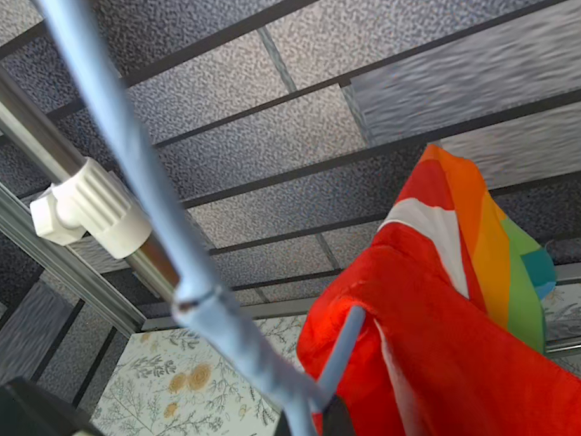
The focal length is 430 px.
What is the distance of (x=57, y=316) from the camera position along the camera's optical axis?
752 mm

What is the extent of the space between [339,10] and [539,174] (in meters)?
0.27

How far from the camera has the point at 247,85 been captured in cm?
45.9

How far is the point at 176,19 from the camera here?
42.2 cm

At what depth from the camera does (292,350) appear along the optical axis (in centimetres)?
61.5

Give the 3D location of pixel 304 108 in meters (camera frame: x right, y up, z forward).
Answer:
(0.016, 0.114, 0.465)

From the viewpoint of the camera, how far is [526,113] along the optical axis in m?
0.41

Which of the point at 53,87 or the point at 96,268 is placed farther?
the point at 96,268

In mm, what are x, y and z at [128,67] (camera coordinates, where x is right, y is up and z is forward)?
(-181, 159, 475)

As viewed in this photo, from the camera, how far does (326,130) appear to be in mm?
478

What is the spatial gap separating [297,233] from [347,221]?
7.9 cm

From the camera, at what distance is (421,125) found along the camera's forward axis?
0.45 meters

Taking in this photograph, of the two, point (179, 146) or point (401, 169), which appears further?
point (179, 146)

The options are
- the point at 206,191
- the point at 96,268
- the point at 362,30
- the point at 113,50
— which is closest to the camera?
the point at 362,30

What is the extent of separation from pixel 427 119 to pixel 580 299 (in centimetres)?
25.3

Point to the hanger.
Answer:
[101, 71]

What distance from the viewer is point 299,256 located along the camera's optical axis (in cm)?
63.9

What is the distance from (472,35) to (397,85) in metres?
0.08
